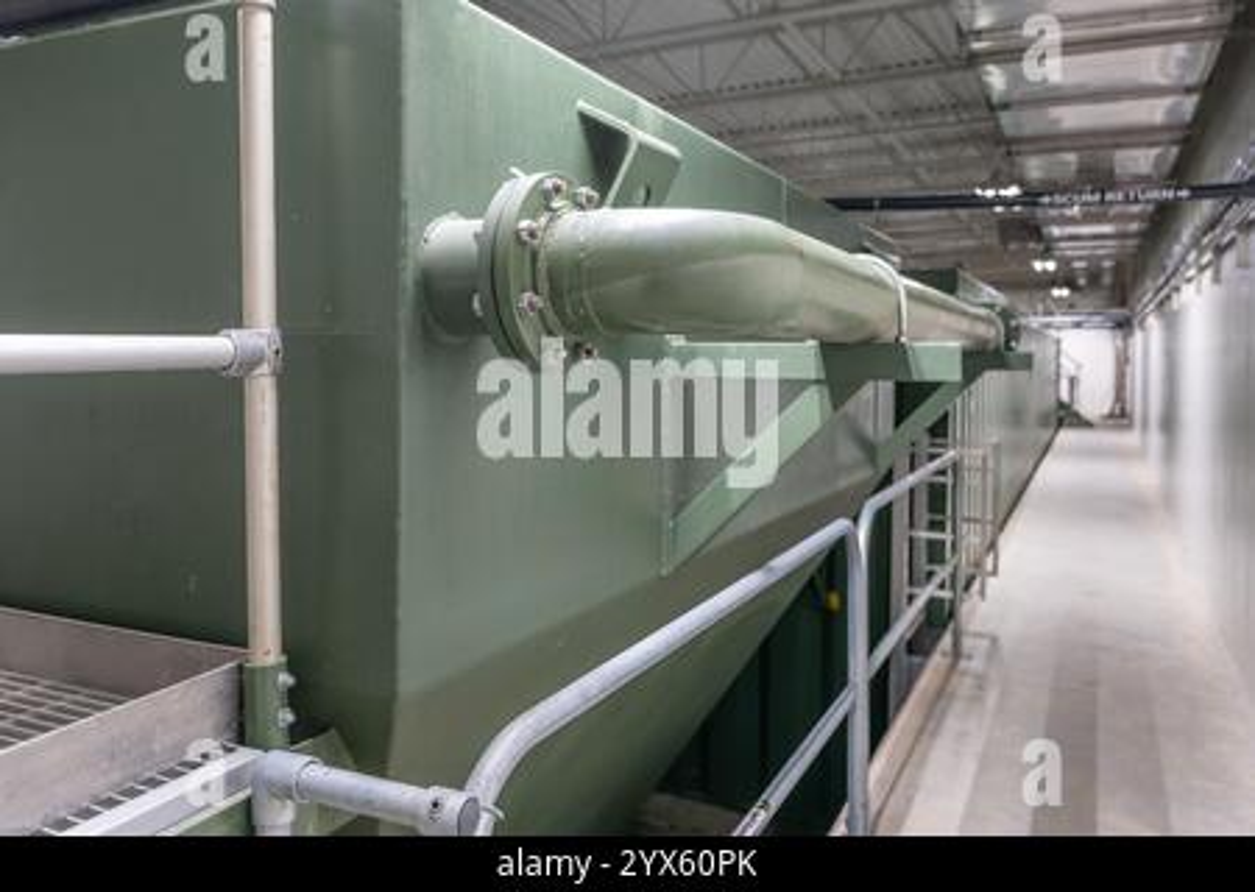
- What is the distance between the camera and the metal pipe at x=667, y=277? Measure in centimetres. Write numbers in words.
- three hundred eighteen centimetres
